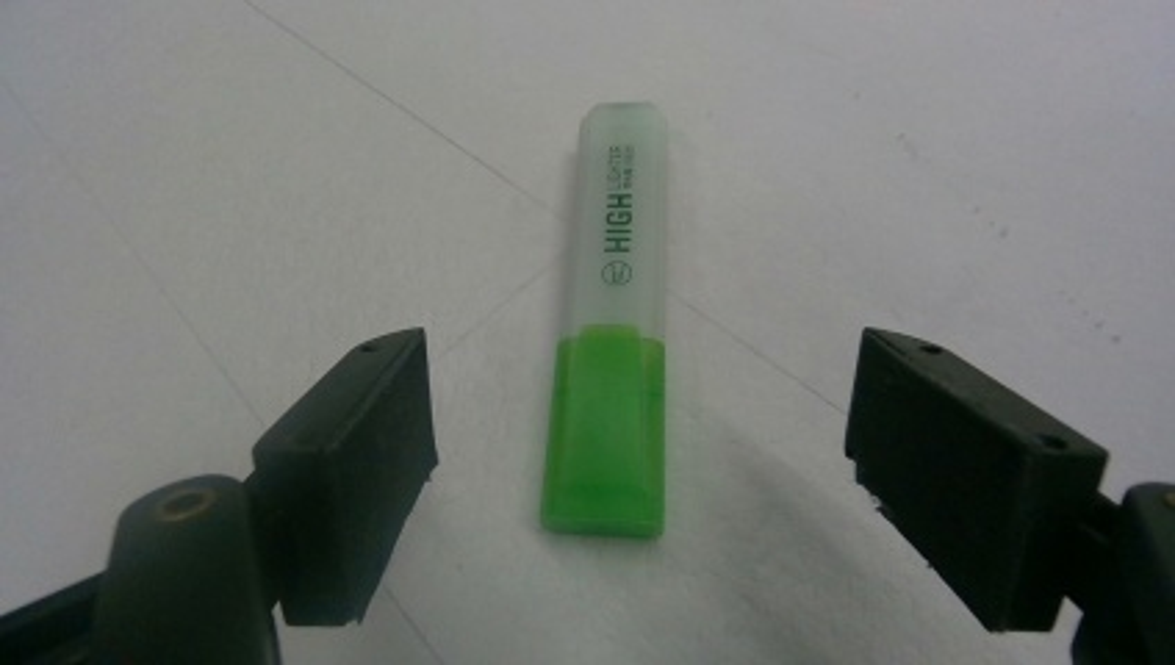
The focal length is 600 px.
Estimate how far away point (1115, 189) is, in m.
0.16
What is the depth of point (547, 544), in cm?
12.2
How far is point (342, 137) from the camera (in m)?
0.20
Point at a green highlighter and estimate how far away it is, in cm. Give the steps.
Pixel: (608, 325)
Opposite edges: (562, 320), (662, 321)
Size in pixels = √((662 - 562)² + (321 - 320)²) = 100 px
True size ≈ 2.2 cm
Depth = focal length · true size / size in pixels = 600 · 2.2 / 100 = 13.2 cm
